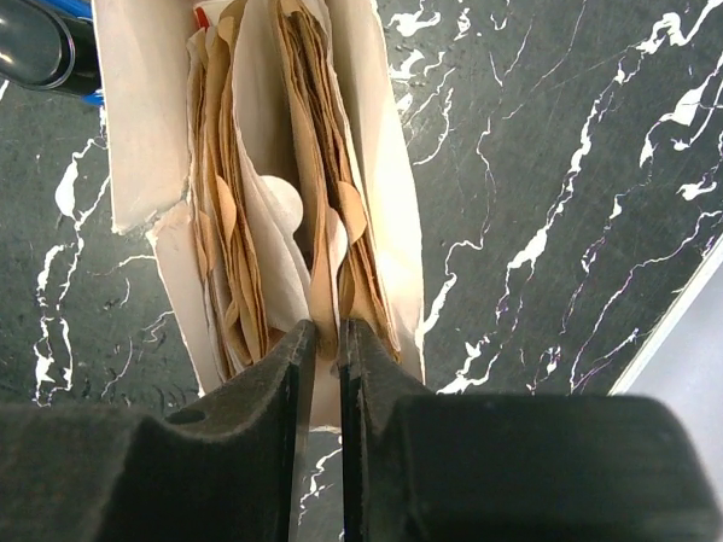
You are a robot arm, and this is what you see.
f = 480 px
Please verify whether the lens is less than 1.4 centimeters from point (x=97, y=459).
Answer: no
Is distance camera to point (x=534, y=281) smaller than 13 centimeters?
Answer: no
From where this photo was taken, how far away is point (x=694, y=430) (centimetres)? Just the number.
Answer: 31.4
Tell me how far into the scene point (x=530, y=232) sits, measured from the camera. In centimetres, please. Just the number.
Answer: 26.8
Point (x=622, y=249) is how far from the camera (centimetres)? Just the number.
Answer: 28.2
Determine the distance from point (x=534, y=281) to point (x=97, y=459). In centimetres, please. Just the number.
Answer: 27.6
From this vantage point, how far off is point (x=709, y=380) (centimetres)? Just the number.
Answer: 31.6
